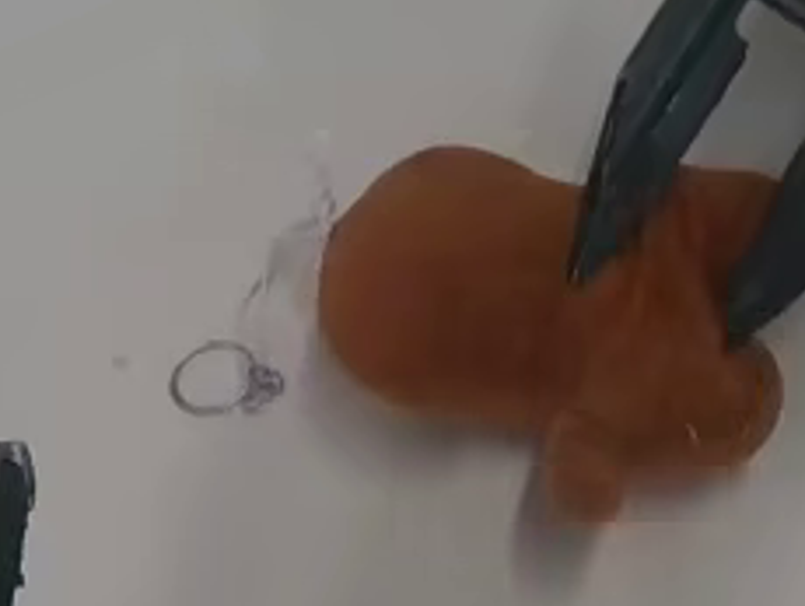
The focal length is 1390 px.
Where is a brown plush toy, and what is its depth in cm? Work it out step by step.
Pixel: (449, 310)
Endpoints: (320, 316), (767, 356)
Apparent size = √((767 − 320)² + (356 − 316)²) = 449 px
Actual size ≈ 8.4 cm
Depth = focal length × actual size / apparent size = 1390 × 8.4 / 449 = 26.0 cm
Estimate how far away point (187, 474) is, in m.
0.28
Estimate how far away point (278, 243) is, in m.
0.32
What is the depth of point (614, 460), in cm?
25.4
